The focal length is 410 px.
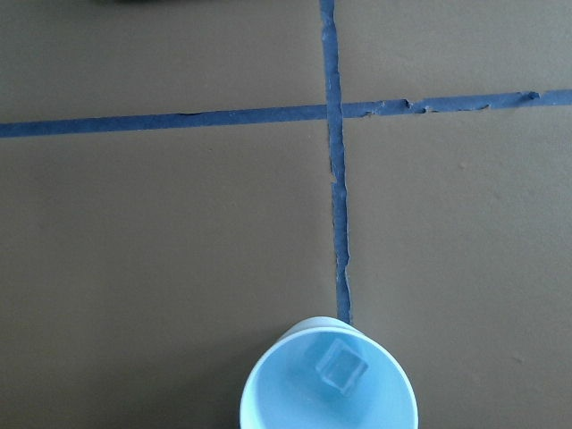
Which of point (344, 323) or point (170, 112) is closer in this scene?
point (344, 323)

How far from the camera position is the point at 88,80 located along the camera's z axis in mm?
280

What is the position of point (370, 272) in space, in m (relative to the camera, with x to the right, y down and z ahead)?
(0.053, 0.038, 0.265)

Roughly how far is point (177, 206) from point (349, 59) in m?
0.149

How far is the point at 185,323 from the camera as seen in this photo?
26.8 cm

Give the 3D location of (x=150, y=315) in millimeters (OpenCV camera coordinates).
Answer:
(-89, 67, 269)

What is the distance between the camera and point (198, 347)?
0.267 m

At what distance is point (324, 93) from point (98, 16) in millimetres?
164

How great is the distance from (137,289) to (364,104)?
0.630 feet

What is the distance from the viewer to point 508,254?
0.262 meters

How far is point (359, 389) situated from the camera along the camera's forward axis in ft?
0.801

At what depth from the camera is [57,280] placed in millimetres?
273

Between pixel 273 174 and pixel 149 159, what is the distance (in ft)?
0.274

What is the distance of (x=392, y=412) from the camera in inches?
7.91

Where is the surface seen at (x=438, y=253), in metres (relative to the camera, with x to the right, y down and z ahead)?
(0.096, 0.026, 0.264)

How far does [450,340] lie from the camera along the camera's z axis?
260 mm

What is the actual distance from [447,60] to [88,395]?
0.320m

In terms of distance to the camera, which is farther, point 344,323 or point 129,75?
point 129,75

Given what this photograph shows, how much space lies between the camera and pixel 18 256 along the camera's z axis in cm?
27.5

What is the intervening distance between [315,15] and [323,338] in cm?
21.1
